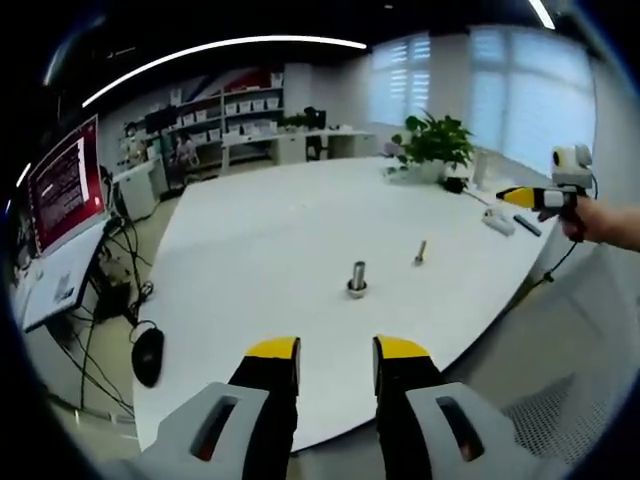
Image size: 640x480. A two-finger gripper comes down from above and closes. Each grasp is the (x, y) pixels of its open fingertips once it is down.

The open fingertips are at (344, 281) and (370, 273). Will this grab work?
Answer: Yes

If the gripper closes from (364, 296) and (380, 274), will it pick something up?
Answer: No

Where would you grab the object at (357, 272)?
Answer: [[342, 273], [374, 283]]

